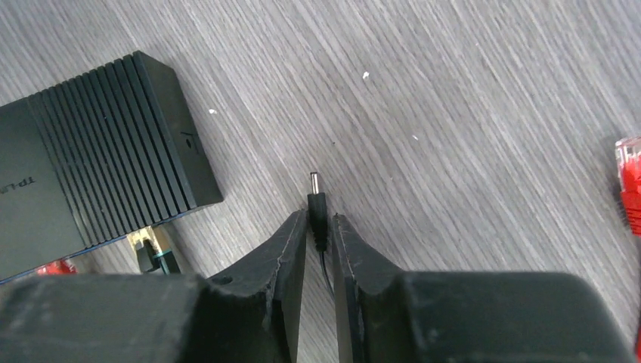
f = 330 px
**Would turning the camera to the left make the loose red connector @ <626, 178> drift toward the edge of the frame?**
Yes

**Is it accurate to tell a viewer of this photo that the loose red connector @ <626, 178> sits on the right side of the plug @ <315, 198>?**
Yes

